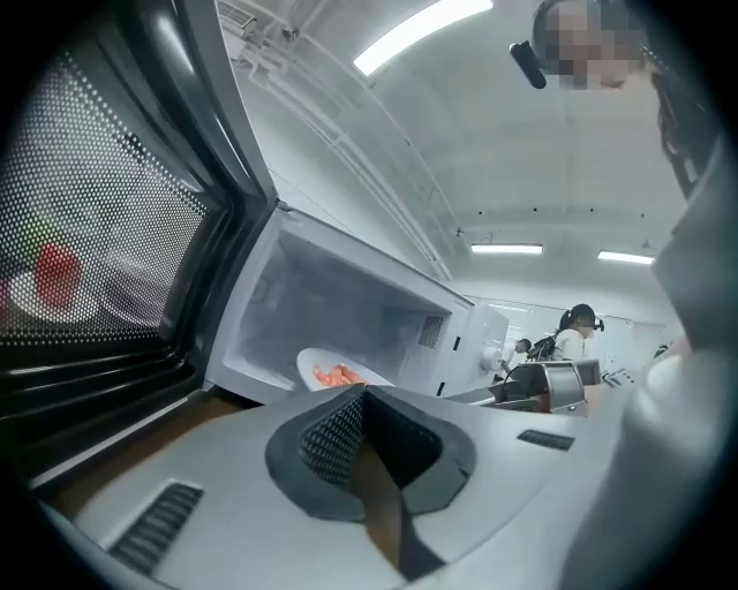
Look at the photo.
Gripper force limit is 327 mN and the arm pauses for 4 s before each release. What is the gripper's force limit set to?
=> The gripper's force limit is set to 327 mN.
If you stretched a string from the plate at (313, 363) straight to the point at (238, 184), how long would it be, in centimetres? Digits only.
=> 19
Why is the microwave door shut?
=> The microwave door isn't shut; it's standing wide open.
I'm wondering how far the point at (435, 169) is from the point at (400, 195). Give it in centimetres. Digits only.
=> 77
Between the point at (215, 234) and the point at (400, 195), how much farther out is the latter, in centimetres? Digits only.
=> 262
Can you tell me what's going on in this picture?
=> A wide-angle view from a gripper shows an open microwave with a plate of food at its opening, in a bright white room with people in the background.
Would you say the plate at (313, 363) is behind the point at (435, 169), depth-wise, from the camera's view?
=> No.
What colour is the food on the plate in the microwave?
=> Orange-pink
